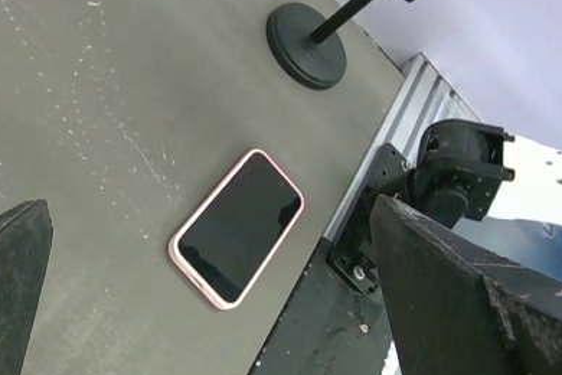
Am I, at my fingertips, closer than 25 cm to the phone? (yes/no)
No
